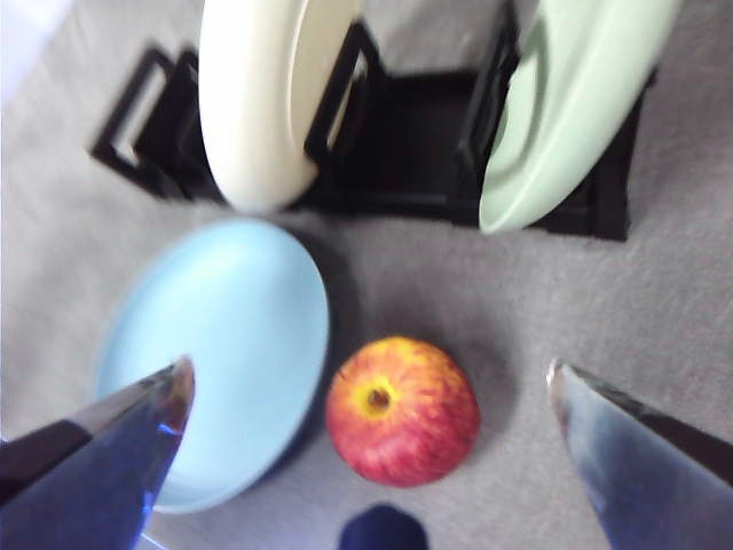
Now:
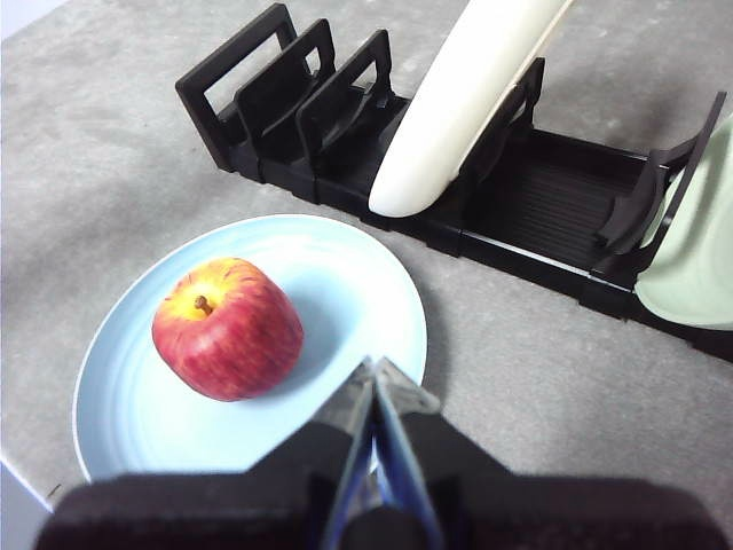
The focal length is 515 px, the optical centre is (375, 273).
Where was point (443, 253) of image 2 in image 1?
[343, 217]
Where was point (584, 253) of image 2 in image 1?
[452, 176]
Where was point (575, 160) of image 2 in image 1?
[434, 90]
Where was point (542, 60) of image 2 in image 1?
[358, 19]
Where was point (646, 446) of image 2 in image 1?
[518, 331]
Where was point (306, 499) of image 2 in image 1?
on the gripper
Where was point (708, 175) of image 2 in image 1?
[537, 68]
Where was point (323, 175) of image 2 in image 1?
hidden
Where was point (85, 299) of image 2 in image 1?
[92, 348]
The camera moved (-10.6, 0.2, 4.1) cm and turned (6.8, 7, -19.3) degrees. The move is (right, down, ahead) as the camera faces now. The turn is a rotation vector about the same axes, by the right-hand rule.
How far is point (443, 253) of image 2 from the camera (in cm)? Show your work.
Match in image 1: (343, 217)
Lens distortion: small
Corrected for the turn = (343, 217) rotated by (-6.8, -7, 19.3) degrees = (291, 259)
Shift in x = 291 - 443 = -152 px
Pixels from centre = 291 - 375 = -84 px
Depth = (focal length · move right - pixels from centre · move ahead) / shift = (515 · (-10.6) - (-84) · 4.1) / (-152) = (-5459 - (-344.4)) / (-152) = -5114.6 / (-152) = 33.6 cm
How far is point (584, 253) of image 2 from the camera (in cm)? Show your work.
Match in image 1: (452, 176)
Lens distortion: small
Corrected for the turn = (452, 176) rotated by (-6.8, -7, 19.3) degrees = (406, 258)
Shift in x = 406 - 584 = -178 px
Pixels from centre = 406 - 375 = 31 px
Depth = (focal length · move right - pixels from centre · move ahead) / shift = (515 · (-10.6) - 31 · 4.1) / (-178) = (-5459 - 127.1) / (-178) = -5586.1 / (-178) = 31.4 cm
